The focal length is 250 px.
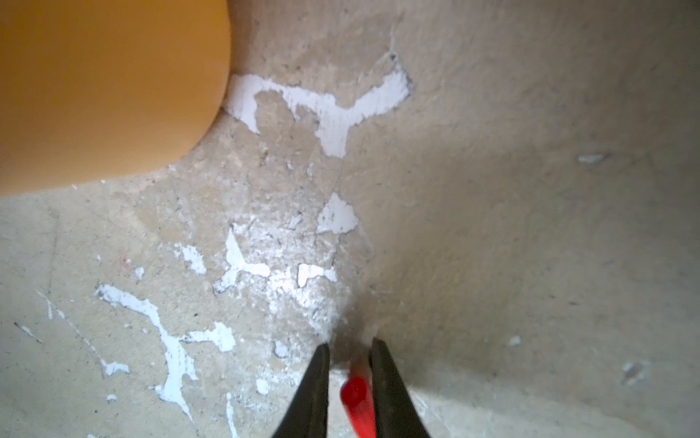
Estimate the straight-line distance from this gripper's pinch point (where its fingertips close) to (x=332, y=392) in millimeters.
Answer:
22

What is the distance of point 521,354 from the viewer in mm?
87

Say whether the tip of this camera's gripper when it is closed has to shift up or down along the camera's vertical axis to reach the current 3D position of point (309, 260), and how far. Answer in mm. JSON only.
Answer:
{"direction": "up", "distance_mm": 36}

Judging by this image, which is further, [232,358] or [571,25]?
[232,358]

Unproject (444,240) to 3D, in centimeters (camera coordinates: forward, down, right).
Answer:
(8.3, 0.7, 3.3)

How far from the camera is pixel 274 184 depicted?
89 mm

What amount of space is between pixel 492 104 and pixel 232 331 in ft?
0.41

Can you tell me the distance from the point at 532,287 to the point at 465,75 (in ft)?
0.22

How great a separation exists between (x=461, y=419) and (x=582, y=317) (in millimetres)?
57

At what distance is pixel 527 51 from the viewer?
68 millimetres

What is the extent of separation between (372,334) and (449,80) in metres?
0.09

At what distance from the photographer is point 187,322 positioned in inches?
4.30

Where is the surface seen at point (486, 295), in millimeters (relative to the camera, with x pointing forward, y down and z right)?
(85, 25, 48)

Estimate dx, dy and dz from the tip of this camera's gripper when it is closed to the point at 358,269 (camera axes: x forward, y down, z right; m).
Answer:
(-0.005, -0.033, 0.003)

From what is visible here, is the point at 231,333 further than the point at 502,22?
Yes

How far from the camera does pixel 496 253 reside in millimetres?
81

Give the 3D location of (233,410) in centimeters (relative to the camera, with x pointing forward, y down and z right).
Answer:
(11.6, 8.5, -5.5)

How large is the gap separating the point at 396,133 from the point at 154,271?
0.11 metres

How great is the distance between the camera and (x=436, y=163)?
0.08 meters

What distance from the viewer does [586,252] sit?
0.252 feet

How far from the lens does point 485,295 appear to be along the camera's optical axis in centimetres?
8.5

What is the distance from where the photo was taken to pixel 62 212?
10.7cm

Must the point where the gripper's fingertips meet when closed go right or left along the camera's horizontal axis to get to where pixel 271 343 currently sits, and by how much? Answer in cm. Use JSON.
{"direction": "left", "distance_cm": 3.4}

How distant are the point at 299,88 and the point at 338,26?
21 mm
